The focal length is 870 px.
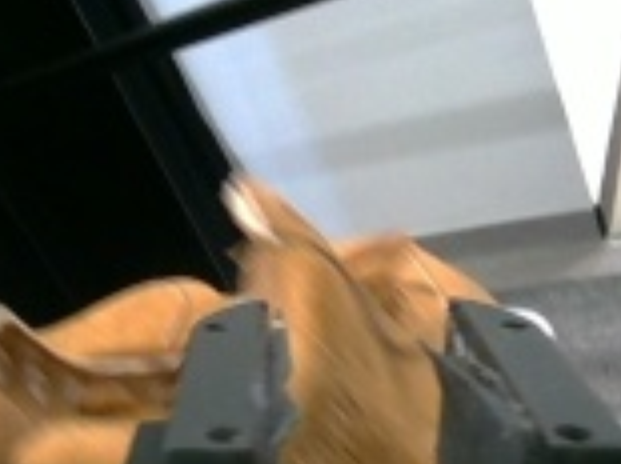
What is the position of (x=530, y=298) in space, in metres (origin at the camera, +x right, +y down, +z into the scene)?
(0.424, 0.130, 1.690)

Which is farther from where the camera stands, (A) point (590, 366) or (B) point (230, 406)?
(A) point (590, 366)

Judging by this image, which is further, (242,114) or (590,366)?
(242,114)

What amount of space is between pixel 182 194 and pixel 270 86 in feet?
1.336

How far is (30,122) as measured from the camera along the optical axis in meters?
1.470

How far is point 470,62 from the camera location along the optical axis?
5.484ft

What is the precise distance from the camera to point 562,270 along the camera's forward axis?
1726mm

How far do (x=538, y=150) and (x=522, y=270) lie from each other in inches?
9.52

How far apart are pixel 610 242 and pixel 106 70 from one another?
1.028 meters

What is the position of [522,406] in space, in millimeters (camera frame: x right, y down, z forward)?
(21, 17, 86)

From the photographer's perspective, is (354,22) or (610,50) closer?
(354,22)

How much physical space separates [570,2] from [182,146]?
0.828 meters

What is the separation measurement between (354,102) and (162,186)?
19.40 inches

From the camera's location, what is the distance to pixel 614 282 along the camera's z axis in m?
1.631

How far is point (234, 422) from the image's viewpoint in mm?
84

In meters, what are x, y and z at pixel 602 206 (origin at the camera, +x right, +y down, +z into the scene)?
(0.583, -0.048, 1.774)

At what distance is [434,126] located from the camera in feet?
5.803

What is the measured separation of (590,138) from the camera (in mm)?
1781

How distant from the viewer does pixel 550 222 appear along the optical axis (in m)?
1.789

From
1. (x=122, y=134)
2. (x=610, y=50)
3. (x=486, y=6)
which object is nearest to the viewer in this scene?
(x=122, y=134)

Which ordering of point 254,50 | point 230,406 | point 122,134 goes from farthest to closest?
point 254,50 → point 122,134 → point 230,406

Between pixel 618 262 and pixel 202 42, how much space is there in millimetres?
933

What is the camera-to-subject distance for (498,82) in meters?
1.673
